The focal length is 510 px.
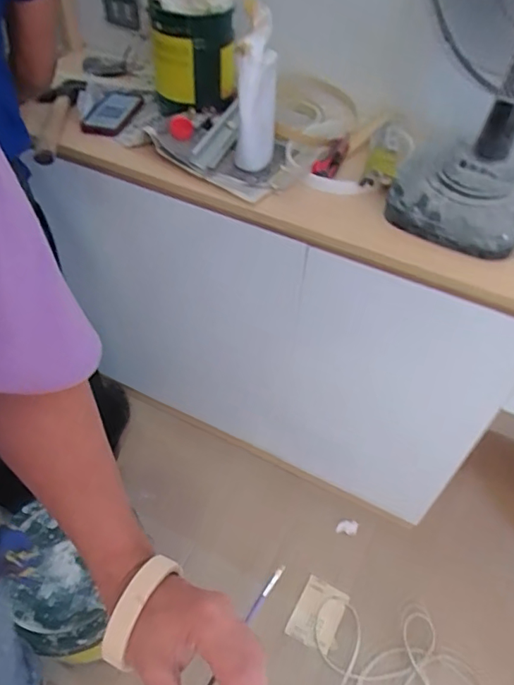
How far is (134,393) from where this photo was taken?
63.74 inches

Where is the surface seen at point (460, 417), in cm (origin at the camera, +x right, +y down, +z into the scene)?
(39.7, 14.8, 99.2)

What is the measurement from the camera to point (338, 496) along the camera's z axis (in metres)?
1.438

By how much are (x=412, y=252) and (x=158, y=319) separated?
689 millimetres

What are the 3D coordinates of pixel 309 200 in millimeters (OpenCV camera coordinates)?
(89, -238, 868)

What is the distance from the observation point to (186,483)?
146.5 cm

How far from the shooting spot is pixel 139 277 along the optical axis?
4.110 feet

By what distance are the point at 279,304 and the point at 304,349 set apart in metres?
0.115

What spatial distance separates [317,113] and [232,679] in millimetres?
1003

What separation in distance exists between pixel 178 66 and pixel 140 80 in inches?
9.66

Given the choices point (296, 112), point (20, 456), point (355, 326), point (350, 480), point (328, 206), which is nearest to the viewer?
point (20, 456)

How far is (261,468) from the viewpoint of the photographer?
1496 millimetres

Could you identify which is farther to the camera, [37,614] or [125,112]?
[125,112]

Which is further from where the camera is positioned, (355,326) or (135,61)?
(135,61)

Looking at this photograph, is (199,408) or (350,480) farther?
(199,408)

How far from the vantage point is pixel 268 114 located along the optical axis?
0.896 meters

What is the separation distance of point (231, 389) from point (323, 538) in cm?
48.9

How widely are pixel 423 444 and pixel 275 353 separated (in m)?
0.375

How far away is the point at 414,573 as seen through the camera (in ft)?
4.274

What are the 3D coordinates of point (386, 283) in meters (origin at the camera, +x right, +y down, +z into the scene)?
(0.216, -0.099, 0.859)

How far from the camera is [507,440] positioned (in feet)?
5.169

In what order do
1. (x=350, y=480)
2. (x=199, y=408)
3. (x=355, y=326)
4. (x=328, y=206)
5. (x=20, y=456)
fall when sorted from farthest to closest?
(x=199, y=408), (x=350, y=480), (x=355, y=326), (x=328, y=206), (x=20, y=456)

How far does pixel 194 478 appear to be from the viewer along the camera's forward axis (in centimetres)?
147.8
